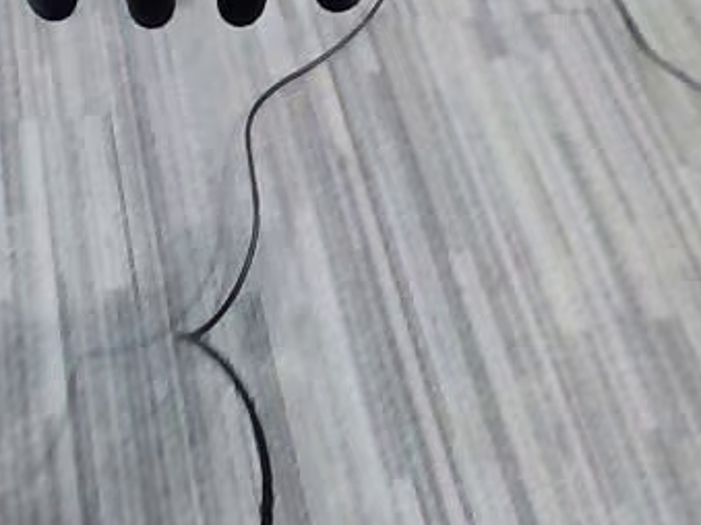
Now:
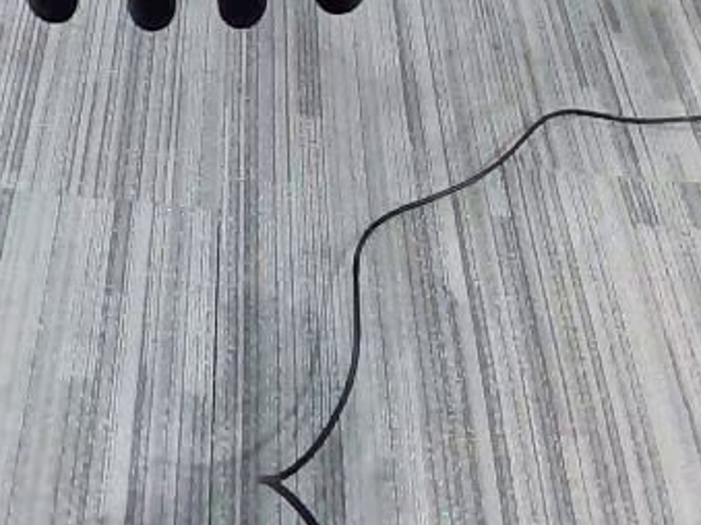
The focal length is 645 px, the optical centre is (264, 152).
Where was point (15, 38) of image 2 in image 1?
out of view
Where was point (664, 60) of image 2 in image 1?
on the gripper
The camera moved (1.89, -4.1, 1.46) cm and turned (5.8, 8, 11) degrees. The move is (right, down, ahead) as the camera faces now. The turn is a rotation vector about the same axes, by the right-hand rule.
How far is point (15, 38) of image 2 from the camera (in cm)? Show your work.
Match in image 1: out of view, so can't triangulate
Depth by eye ≈ 82.6 cm
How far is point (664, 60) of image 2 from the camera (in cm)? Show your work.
Match in image 1: it moves with the camera, so can't triangulate
Depth by eye ≈ 7.0 cm
